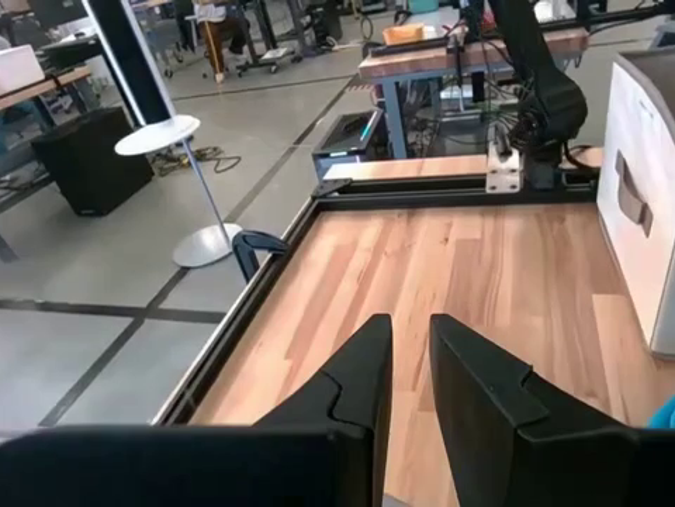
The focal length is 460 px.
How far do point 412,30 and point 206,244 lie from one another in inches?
63.27

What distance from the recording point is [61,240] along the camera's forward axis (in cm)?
319.3

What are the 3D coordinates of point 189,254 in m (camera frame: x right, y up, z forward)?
(-0.821, -0.004, 2.619)

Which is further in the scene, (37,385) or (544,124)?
(37,385)

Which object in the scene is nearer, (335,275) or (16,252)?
(335,275)

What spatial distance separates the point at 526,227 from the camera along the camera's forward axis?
62.5 cm

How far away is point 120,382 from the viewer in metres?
1.904

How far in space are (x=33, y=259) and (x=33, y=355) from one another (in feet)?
3.565

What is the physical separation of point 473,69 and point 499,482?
1.665 m

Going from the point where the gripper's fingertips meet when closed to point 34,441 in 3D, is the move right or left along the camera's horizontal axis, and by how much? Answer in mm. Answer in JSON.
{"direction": "left", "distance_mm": 42}

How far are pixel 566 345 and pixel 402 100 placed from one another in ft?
4.725

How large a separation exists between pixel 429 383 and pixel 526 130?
38.2cm

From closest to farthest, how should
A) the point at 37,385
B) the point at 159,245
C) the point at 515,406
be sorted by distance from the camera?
the point at 515,406 < the point at 37,385 < the point at 159,245

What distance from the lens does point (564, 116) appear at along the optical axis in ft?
1.882

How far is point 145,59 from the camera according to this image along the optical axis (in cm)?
211.3

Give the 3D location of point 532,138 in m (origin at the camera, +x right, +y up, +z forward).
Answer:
(0.271, 0.159, 0.612)

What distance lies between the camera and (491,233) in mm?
632

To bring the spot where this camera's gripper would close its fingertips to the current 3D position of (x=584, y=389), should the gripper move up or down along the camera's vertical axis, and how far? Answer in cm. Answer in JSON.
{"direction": "down", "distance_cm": 10.6}

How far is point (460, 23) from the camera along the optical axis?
159.6cm

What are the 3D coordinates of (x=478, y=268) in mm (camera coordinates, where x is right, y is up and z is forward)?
(184, -19, 580)

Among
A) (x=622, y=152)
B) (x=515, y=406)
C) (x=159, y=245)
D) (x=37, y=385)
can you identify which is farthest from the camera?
(x=159, y=245)

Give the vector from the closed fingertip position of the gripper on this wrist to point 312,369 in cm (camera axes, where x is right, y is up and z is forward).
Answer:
(-4.5, -10.9, 40.0)

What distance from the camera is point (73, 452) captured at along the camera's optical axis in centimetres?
3.5

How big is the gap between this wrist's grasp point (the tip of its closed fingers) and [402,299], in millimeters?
465

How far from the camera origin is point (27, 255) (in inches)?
122.83

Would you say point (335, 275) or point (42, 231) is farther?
point (42, 231)

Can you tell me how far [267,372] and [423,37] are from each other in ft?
5.260
